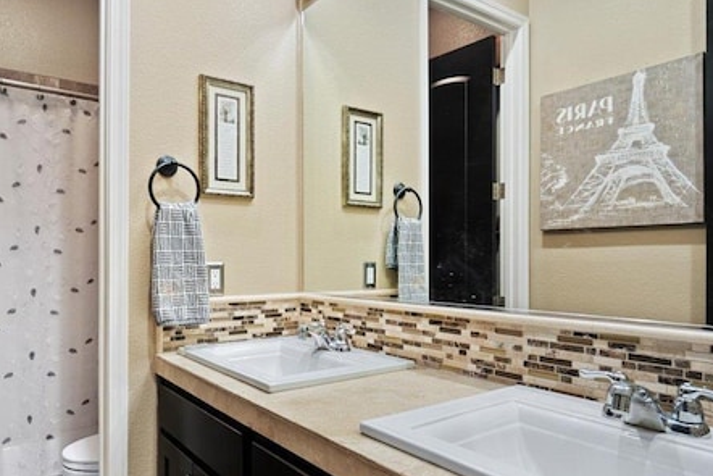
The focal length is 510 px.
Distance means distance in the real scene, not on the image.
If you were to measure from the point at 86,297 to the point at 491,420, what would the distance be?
214 centimetres

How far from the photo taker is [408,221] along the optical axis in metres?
1.73

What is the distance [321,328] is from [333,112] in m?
0.82

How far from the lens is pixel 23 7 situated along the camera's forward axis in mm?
2381

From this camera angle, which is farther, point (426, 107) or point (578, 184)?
point (426, 107)

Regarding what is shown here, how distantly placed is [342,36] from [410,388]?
4.38 feet

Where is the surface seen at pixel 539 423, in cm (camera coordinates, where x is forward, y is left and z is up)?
(102, -35, -36)

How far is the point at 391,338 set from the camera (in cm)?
157

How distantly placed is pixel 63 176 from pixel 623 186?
7.71 ft

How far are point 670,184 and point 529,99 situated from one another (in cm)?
39

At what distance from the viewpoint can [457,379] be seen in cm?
130

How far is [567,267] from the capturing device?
1261 mm

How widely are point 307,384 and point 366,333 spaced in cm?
48

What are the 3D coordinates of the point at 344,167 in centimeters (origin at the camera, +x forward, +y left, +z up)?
(191, 5, 26)

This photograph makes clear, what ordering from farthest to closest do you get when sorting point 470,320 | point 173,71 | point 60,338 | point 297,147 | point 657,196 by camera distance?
1. point 60,338
2. point 297,147
3. point 173,71
4. point 470,320
5. point 657,196

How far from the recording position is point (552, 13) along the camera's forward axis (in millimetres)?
1327

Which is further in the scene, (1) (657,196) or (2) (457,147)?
(2) (457,147)

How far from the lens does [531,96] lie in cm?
136

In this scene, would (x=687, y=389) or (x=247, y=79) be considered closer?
(x=687, y=389)

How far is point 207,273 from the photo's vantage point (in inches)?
65.2

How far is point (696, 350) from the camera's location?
3.20 feet

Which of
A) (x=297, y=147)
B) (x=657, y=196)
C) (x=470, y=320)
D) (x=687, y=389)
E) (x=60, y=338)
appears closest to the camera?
(x=687, y=389)

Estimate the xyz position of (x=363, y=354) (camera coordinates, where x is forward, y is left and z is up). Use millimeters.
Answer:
(1570, -17, -361)
